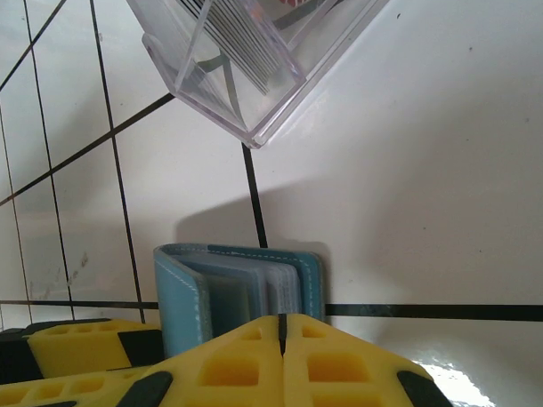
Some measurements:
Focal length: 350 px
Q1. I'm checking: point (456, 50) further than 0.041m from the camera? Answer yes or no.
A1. yes

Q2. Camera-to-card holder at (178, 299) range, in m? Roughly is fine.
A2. 0.12

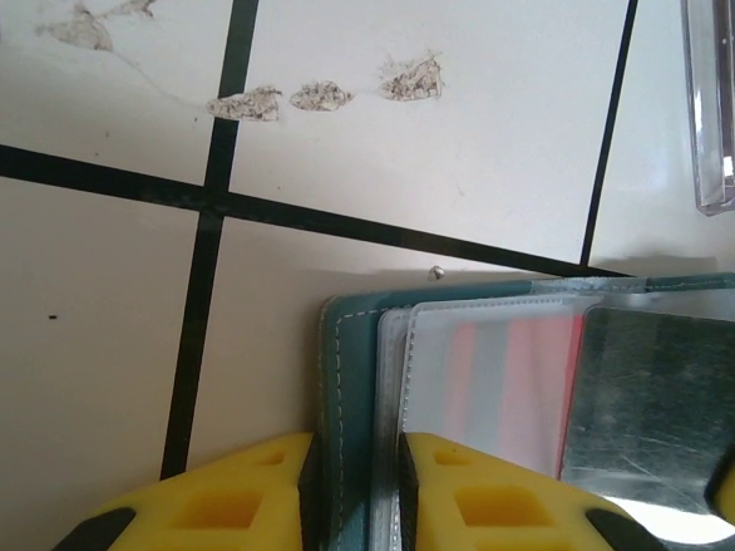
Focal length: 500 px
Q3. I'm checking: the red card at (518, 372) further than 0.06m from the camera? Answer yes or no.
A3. yes

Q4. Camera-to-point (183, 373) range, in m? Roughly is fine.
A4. 0.08

